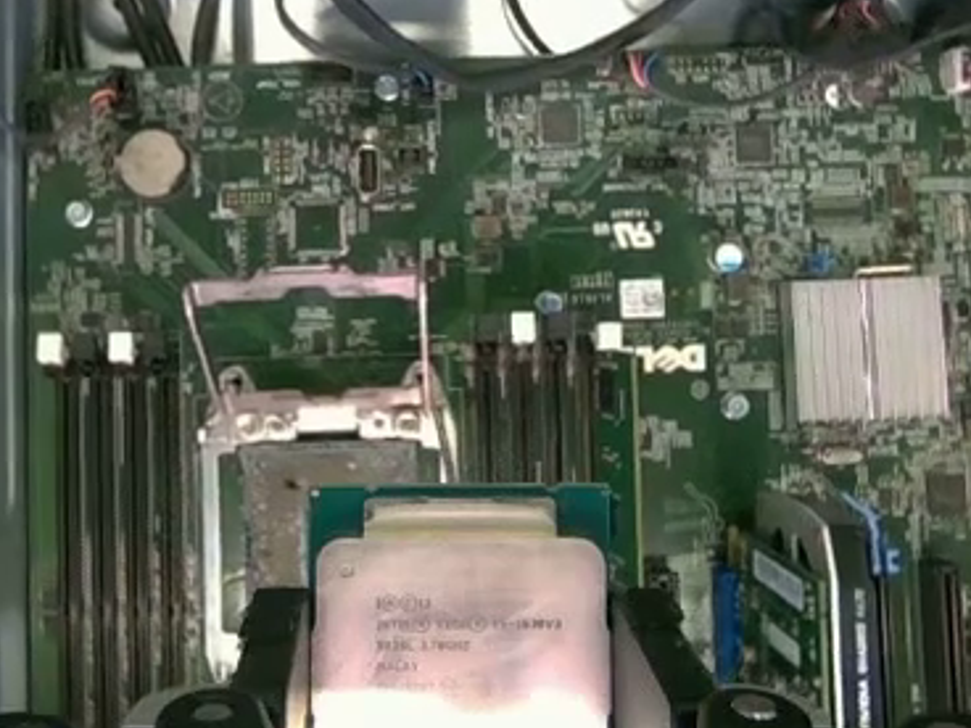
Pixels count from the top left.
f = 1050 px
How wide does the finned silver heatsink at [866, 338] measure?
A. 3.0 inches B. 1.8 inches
B
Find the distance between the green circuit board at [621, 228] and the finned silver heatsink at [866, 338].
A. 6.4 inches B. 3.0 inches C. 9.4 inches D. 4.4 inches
B
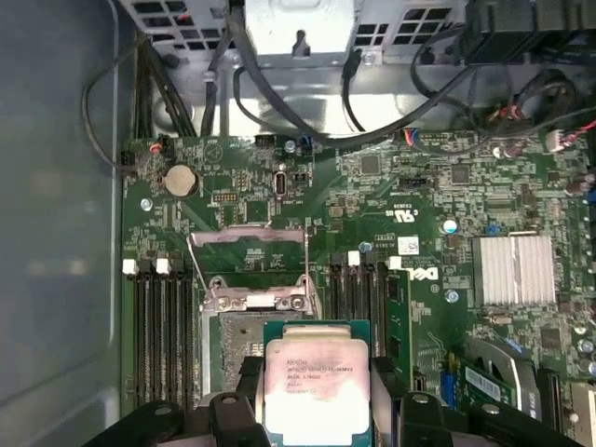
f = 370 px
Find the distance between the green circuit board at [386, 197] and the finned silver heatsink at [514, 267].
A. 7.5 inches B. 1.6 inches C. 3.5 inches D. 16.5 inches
C
